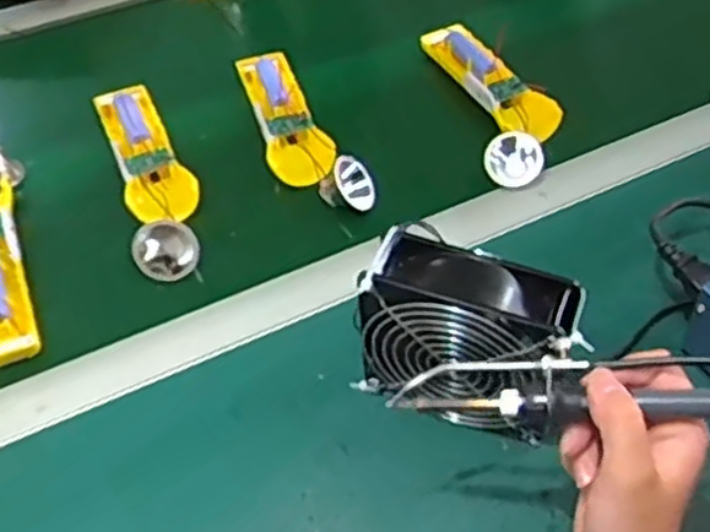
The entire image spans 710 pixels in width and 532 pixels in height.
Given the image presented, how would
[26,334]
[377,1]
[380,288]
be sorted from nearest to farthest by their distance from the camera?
1. [380,288]
2. [26,334]
3. [377,1]

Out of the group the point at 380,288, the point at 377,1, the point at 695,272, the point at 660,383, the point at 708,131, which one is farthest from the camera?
the point at 377,1

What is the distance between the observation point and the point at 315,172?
26.81 inches

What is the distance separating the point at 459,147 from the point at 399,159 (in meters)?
0.09

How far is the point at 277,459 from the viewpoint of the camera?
1.751 feet

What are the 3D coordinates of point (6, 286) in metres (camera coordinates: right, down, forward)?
(-0.237, 0.014, 0.623)

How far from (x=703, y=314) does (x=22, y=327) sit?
449 mm

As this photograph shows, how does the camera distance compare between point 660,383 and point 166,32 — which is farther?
point 166,32

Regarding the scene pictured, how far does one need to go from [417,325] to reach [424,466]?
9.9cm

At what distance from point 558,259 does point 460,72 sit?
0.23m

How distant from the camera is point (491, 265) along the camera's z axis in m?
0.48

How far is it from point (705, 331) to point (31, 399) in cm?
43.4

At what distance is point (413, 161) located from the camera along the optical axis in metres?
1.13

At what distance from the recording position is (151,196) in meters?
0.68

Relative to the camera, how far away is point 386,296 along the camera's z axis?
484 millimetres

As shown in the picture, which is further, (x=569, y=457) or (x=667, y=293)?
(x=667, y=293)

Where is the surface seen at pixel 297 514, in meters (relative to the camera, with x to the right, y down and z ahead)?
(-0.033, 0.146, 0.513)

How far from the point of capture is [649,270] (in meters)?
0.60

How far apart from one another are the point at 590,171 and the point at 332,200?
202mm

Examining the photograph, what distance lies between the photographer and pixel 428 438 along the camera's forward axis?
538 mm

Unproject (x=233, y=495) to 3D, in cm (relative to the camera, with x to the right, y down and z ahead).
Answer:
(-7.1, 13.7, 52.3)

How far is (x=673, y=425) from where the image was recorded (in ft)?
1.28
